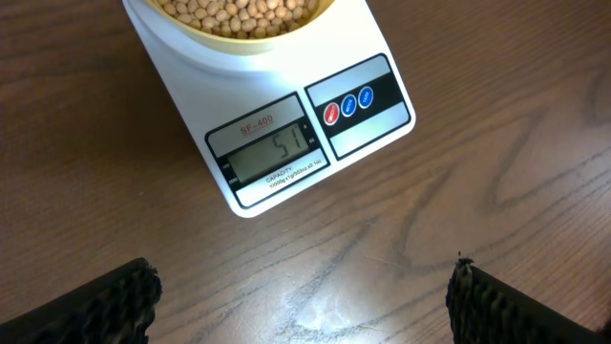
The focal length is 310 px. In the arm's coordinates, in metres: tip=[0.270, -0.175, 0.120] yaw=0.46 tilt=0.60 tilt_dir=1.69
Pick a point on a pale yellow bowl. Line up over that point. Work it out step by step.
Pale yellow bowl: at (232, 46)
Where the gripper would land: (266, 238)
Gap right in the picture ≈ -0.026 m
Gap up in the picture ≈ 0.107 m
Picture right, in the arm's axes = (cos(yaw), sin(yaw)) = (cos(0.46), sin(0.46)) = (0.896, 0.444)
Picture up, in the arm's axes = (-sin(yaw), cos(yaw)) = (-0.444, 0.896)
Move = gap right × picture right + gap up × picture up = -0.026 × (0.896, 0.444) + 0.107 × (-0.444, 0.896) = (-0.071, 0.084) m
Target = tip + move = (0.270, -0.175) + (-0.071, 0.084) = (0.199, -0.091) m
Length of the move = √((-0.071)² + 0.084²) = 0.110 m
Lined up before the move (within 0.02 m)? 0.110 ≥ 0.02, so no
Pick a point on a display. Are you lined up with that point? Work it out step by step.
Display: at (263, 156)
Where the gripper would land: (266, 238)
Gap right in the picture ≈ -0.005 m
Gap up in the picture ≈ 0.056 m
Picture right, in the arm's axes = (cos(yaw), sin(yaw)) = (cos(0.46), sin(0.46)) = (0.896, 0.444)
Picture up, in the arm's axes = (-sin(yaw), cos(yaw)) = (-0.444, 0.896)
Move = gap right × picture right + gap up × picture up = -0.005 × (0.896, 0.444) + 0.056 × (-0.444, 0.896) = (-0.029, 0.048) m
Target = tip + move = (0.270, -0.175) + (-0.029, 0.048) = (0.241, -0.127) m
Length of the move = √((-0.029)² + 0.048²) = 0.056 m
Lined up (within 0.02 m)? 0.056 ≥ 0.02, so no
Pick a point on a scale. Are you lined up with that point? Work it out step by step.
Scale: at (293, 109)
Where the gripper would land: (266, 238)
Gap right in the picture ≈ 0.014 m
Gap up in the picture ≈ 0.087 m
Picture right, in the arm's axes = (cos(yaw), sin(yaw)) = (cos(0.46), sin(0.46)) = (0.896, 0.444)
Picture up, in the arm's axes = (-sin(yaw), cos(yaw)) = (-0.444, 0.896)
Move = gap right × picture right + gap up × picture up = 0.014 × (0.896, 0.444) + 0.087 × (-0.444, 0.896) = (-0.026, 0.084) m
Target = tip + move = (0.270, -0.175) + (-0.026, 0.084) = (0.244, -0.091) m
Length of the move = √((-0.026)² + 0.084²) = 0.088 m
Lined up (within 0.02 m)? 0.088 ≥ 0.02, so no
